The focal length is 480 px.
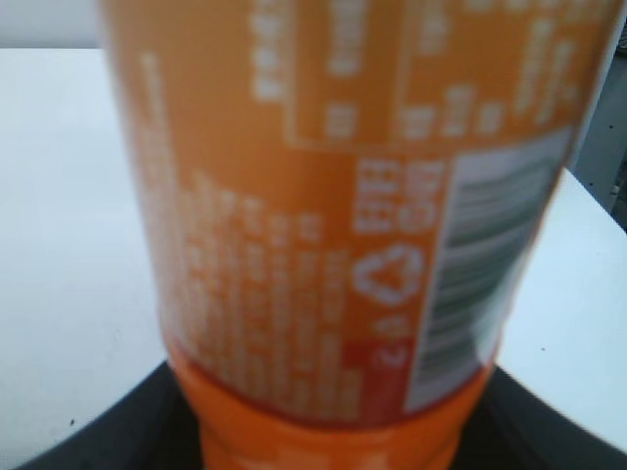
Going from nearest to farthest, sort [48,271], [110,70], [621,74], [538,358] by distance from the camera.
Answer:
[538,358] < [48,271] < [110,70] < [621,74]

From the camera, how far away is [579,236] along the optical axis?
0.290 m

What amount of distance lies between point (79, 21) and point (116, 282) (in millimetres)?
459

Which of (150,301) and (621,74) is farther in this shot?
(621,74)

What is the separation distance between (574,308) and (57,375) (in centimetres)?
24.1

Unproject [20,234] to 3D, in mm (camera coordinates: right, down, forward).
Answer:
(-172, 9, 285)

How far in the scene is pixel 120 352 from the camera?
0.708 ft

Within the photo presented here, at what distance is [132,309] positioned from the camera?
237 millimetres

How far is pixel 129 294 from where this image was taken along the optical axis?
24.6 cm

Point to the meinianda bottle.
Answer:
(333,225)

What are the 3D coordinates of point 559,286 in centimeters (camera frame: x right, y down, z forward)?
(12.9, 3.5, 25.5)

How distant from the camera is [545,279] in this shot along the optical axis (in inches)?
10.19

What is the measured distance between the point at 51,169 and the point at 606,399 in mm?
359

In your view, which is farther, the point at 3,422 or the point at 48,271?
the point at 48,271

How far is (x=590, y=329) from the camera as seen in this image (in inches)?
9.08

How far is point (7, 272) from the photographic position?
0.843ft

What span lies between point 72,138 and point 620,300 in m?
0.392

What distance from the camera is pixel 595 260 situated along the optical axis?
0.272 meters
